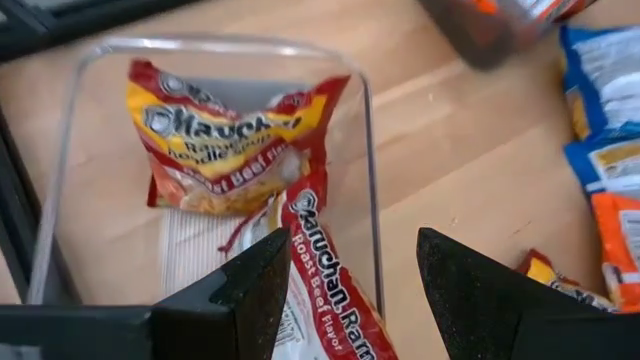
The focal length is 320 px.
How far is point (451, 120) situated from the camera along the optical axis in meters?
0.30

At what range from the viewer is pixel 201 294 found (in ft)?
0.20

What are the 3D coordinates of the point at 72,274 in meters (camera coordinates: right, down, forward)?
(-0.176, 0.064, 0.225)

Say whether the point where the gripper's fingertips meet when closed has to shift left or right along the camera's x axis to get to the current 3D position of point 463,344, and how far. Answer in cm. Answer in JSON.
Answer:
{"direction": "right", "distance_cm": 2.4}

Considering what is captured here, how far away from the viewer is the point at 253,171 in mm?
198

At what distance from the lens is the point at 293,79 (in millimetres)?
284

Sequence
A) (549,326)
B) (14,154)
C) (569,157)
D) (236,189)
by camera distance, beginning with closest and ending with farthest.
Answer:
1. (549,326)
2. (236,189)
3. (14,154)
4. (569,157)

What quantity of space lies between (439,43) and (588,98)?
0.15m

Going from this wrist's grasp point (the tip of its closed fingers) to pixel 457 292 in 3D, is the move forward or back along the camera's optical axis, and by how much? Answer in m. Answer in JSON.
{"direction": "back", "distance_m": 0.030}

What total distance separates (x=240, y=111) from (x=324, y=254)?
93mm

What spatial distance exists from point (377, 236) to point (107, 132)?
0.23 m

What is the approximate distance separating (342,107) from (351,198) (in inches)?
3.21

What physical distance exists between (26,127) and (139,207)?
10.3cm

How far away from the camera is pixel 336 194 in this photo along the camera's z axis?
270 mm

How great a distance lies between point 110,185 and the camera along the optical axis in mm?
242

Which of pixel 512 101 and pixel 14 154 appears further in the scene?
pixel 512 101

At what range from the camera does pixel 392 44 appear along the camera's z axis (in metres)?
0.31

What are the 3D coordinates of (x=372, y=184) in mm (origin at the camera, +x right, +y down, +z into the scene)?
(42, 1, 277)

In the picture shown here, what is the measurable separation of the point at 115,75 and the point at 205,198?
0.460 ft

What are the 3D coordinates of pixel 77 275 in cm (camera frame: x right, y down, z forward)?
(-17.4, 6.5, 22.6)

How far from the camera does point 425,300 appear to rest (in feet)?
0.87

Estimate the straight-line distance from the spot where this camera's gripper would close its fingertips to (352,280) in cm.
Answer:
5.1

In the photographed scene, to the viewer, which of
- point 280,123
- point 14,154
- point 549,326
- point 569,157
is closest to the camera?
point 549,326

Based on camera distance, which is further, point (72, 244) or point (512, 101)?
point (512, 101)

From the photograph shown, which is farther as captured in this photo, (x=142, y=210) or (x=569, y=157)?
(x=569, y=157)

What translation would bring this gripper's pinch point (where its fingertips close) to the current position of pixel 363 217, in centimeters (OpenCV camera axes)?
(2.4, 0.9, 16.0)

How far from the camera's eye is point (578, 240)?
30.0cm
